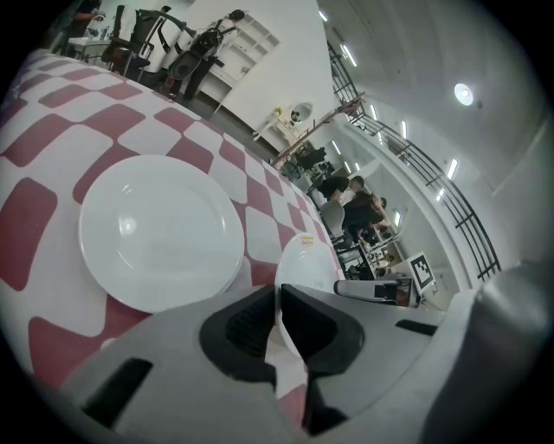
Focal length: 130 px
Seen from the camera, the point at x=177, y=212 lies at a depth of 0.1 m.
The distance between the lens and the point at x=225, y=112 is 2.4 m.
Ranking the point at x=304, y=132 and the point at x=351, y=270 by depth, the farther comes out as the point at x=304, y=132.
